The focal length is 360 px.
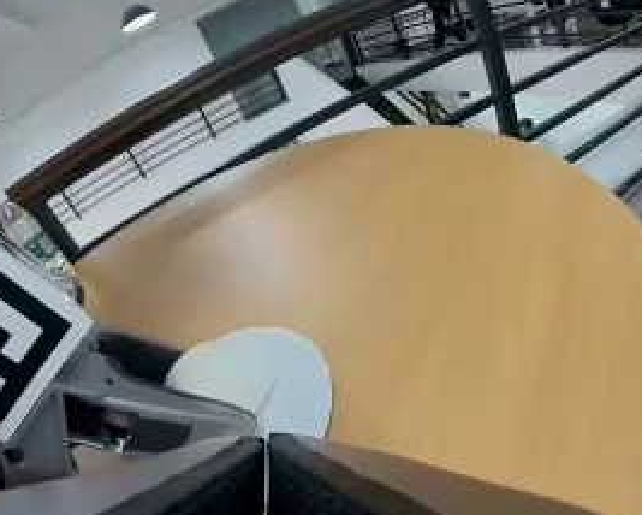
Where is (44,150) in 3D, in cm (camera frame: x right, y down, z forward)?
(-478.9, -190.0, 513.0)

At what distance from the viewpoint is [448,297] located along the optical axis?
10.09 inches

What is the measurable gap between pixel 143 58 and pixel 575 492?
22.460ft

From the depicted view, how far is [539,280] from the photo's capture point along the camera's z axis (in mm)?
235

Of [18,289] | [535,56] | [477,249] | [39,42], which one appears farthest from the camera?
[39,42]

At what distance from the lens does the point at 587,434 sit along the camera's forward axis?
149mm

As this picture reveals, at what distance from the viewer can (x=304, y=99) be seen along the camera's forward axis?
4816 millimetres

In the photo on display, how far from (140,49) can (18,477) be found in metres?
6.761

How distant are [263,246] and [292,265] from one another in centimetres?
7.5

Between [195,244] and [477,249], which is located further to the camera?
[195,244]

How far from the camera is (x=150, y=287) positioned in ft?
1.524

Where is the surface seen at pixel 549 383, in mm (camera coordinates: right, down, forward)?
(124, 67, 178)

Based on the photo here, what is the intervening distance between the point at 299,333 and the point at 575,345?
18.9cm

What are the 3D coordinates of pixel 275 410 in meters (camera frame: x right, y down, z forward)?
(-0.028, 0.098, 0.222)

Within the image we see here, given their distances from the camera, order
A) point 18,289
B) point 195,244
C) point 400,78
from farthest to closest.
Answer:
point 400,78, point 195,244, point 18,289

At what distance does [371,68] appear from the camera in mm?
6195

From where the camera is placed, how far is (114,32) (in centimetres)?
474.6

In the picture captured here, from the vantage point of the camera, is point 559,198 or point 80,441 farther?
point 559,198

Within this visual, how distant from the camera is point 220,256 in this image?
1.497 feet

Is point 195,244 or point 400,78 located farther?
point 400,78

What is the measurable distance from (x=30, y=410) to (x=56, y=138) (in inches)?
276.97

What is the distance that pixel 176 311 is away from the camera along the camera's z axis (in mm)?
382

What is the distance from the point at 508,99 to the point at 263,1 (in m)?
6.230
